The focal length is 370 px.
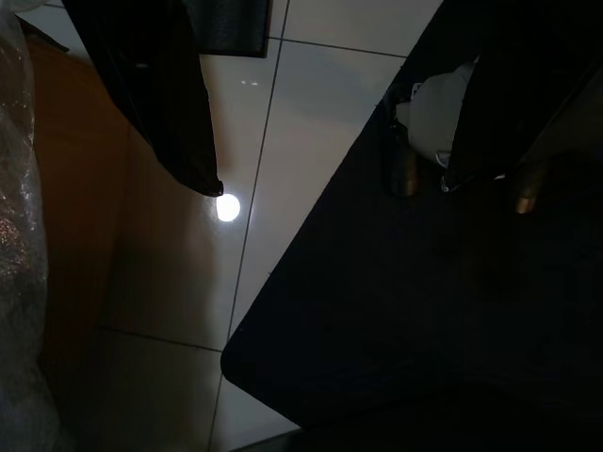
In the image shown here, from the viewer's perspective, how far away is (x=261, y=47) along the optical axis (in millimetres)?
641

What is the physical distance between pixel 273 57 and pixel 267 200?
0.250m

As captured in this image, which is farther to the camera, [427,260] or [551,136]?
[427,260]

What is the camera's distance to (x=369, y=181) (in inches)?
25.81

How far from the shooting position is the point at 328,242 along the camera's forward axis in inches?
26.43

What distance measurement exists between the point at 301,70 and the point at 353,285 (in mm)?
392

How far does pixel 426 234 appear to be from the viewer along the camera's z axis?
651mm

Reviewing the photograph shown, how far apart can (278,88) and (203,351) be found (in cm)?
49.8

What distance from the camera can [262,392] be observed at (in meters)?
0.698

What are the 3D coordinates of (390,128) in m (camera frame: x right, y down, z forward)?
(0.151, -0.180, 0.631)

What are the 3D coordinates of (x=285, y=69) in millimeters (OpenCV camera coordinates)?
(-29, -289, 649)

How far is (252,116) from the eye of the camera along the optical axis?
66.3 centimetres

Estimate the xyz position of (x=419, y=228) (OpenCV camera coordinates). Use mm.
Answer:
(206, -10, 651)

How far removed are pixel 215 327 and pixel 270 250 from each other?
0.177m

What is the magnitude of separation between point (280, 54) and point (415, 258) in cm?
42.9

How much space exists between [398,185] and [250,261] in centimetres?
29.9

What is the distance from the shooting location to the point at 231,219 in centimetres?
68.0

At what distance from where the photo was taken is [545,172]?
608mm

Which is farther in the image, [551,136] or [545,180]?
[545,180]

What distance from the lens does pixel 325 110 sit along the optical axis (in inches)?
25.59
